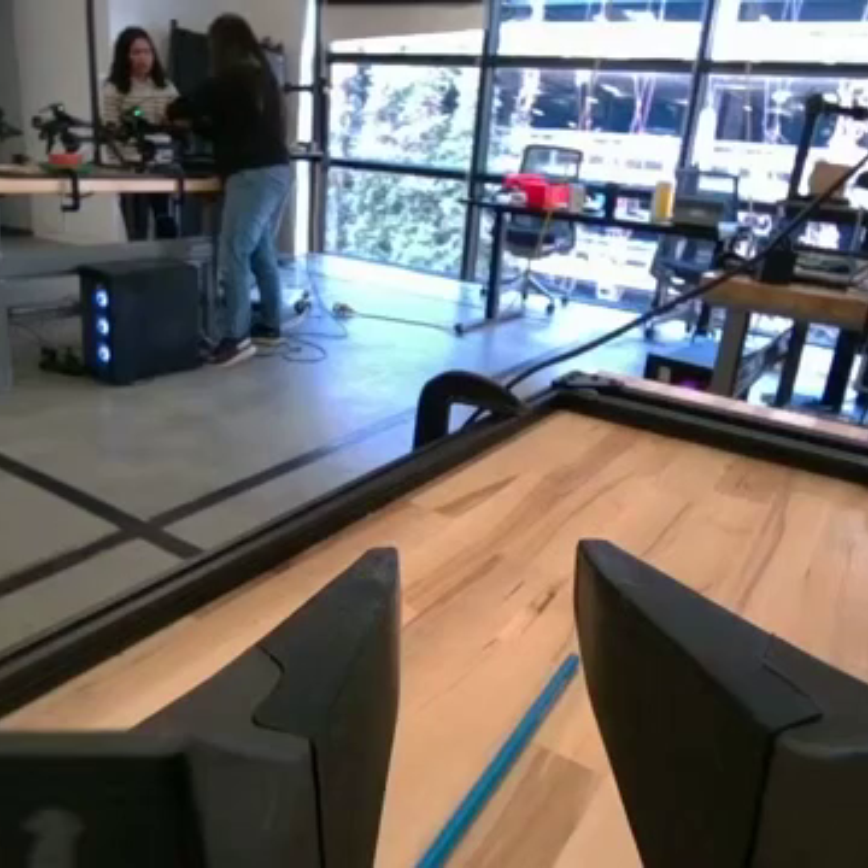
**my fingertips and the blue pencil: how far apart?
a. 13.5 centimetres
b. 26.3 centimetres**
b. 26.3 centimetres

